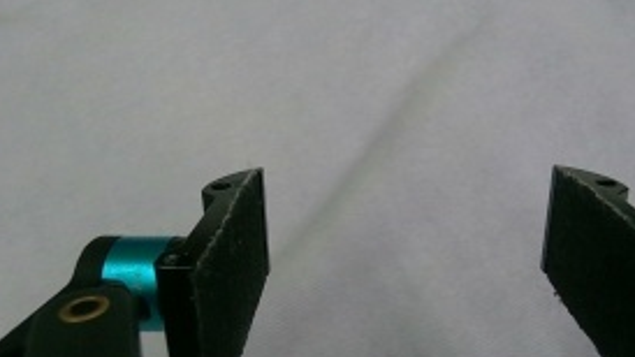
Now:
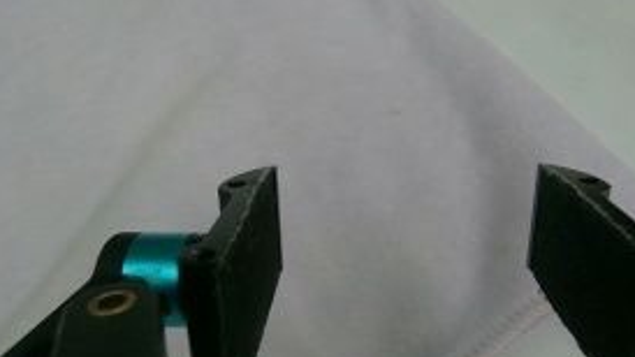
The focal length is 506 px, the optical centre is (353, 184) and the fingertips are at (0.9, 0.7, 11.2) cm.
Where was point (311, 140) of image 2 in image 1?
[575, 94]
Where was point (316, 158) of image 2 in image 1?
[581, 111]
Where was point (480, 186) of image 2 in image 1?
out of view
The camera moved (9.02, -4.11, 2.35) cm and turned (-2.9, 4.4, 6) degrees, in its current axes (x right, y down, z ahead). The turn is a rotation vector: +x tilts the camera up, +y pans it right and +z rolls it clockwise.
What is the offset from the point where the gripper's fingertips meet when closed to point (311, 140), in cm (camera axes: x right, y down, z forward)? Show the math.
Same point in image 1: (575, 94)
Lens distortion: small
With the camera's turn undone = (575, 94) rotated by (2.9, -4.4, -6) degrees = (521, 50)
Parallax in x = 521 − 311 = 210 px
Pixels from centre = 521 − 353 = 168 px
Depth = (focal length × move right − pixels from centre × move ahead) ÷ parallax = (506 × 9.02 − 168 × 2.35) ÷ 210 = (4564.12 − 394.8) ÷ 210 = 4169.32 ÷ 210 = 19.9 cm
Right of the camera = (x − centre x) × depth ÷ focal length = (311 − 353) × 19.9 ÷ 506 = -1.7 cm
Down from the camera = (y − centre y) × depth ÷ focal length = (140 − 184) × 19.9 ÷ 506 = -1.7 cm
Offset = (right, down, depth) − fingertips = (-1.7, -1.7, 19.9) − (0.9, 0.7, 11.2) = (-2.6, -2.4, 8.7) cm
If I closed now, would that point be between the fingertips? no
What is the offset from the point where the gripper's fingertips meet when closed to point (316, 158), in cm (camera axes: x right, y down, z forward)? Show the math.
Same point in image 1: (581, 111)
Lens distortion: small
With the camera's turn undone = (581, 111) rotated by (2.9, -4.4, -6) degrees = (528, 66)
Parallax in x = 528 − 316 = 212 px
Pixels from centre = 528 − 353 = 175 px
Depth = (focal length × move right − pixels from centre × move ahead) ÷ parallax = (506 × 9.02 − 175 × 2.35) ÷ 212 = (4564.12 − 411.25) ÷ 212 = 4152.87 ÷ 212 = 19.6 cm
Right of the camera = (x − centre x) × depth ÷ focal length = (316 − 353) × 19.6 ÷ 506 = -1.4 cm
Down from the camera = (y − centre y) × depth ÷ focal length = (158 − 184) × 19.6 ÷ 506 = -1.0 cm
Offset = (right, down, depth) − fingertips = (-1.4, -1.0, 19.6) − (0.9, 0.7, 11.2) = (-2.3, -1.7, 8.4) cm
If I closed now, would that point be between the fingertips? no
